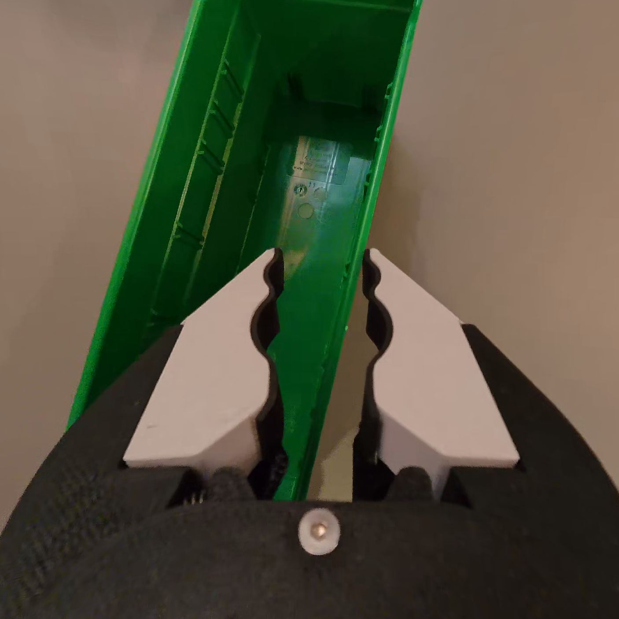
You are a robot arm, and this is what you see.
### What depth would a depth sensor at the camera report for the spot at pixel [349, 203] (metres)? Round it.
around 0.24 metres

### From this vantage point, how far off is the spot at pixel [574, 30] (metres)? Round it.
around 0.24 metres

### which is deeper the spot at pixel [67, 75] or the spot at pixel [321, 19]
the spot at pixel [67, 75]

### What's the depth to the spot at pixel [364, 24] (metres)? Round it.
around 0.18 metres

